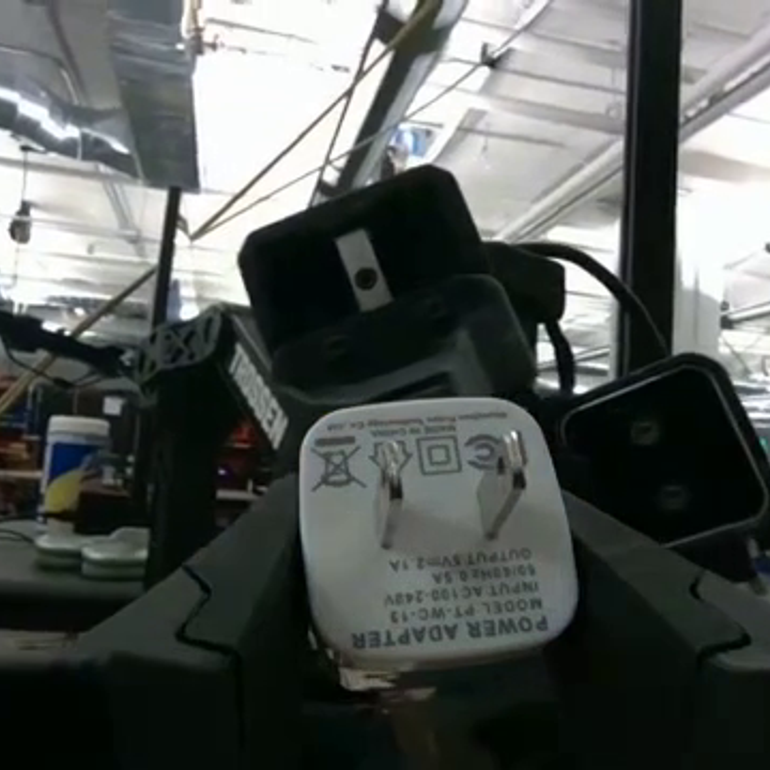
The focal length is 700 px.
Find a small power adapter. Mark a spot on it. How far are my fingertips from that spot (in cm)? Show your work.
Where the fingertips would meet: at (423, 512), depth ≈ 11.0 cm
Small power adapter: at (437, 537), depth ≈ 8.5 cm
Ahead = object depth − fingertip depth = 8.5 − 11.0 = -2.5 cm
Right of the fingertips ≈ 0.0 cm
Down from the fingertips ≈ -0.1 cm
Straight-line distance = √(ahead² + right² + down²) = √((-2.5)² + 0.0² + (-0.1)²) = 2.5 cm
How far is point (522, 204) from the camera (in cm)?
382.3
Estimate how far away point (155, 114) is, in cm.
311.9
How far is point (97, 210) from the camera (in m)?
4.153
